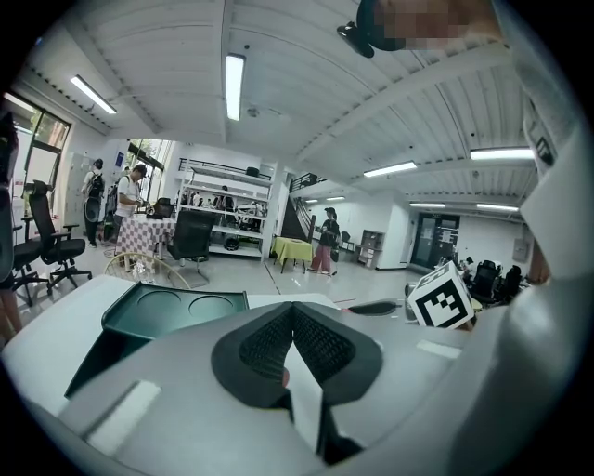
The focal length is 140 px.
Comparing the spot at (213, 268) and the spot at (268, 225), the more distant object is the spot at (268, 225).
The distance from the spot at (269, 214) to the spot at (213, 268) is 6.2 ft.
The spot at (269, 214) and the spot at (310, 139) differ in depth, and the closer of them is the spot at (310, 139).
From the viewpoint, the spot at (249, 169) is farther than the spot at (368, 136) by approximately 2.5 ft.
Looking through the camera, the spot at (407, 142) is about 6.1 ft away.
